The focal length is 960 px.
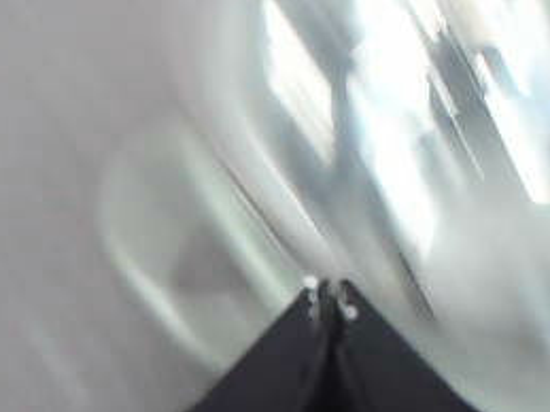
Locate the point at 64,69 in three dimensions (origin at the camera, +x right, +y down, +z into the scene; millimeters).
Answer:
(-115, -75, 530)

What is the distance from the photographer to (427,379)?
0.333ft

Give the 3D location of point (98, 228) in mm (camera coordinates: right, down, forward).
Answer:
(-81, 10, 453)

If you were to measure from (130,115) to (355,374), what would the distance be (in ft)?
1.342

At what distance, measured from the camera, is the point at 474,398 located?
1.113 feet

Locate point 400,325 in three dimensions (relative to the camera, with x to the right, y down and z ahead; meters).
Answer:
(0.045, 0.043, 0.350)

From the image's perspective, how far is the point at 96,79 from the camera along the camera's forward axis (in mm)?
521

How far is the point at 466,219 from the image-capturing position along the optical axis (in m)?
0.376

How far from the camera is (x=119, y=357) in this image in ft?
1.333

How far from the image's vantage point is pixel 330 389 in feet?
0.374

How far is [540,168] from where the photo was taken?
1.243ft

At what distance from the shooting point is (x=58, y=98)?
51.5 cm

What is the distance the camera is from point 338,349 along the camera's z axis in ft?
0.364
